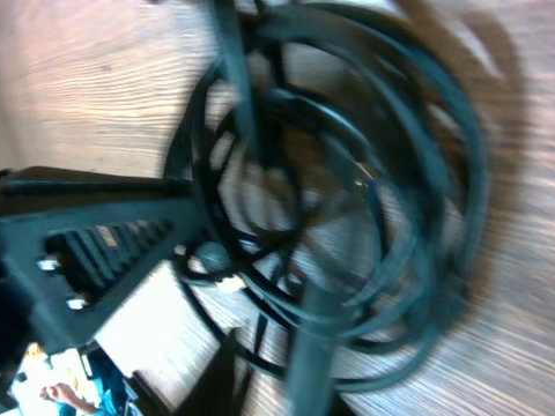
1. Of the spot at (89, 220) and the spot at (363, 357), which sits deeper in the scene? Tell me briefly.
The spot at (363, 357).
2. How far does the camera sit from the spot at (393, 342)? Tell me briefly.
Somewhere near 14.2 centimeters.
3. Is distance camera to the spot at (261, 391) smaller than 60 centimeters?
yep
4. Work out whether the spot at (186, 72) or the spot at (413, 217) is the more distant one. Answer in a sentence.
I think the spot at (186, 72).
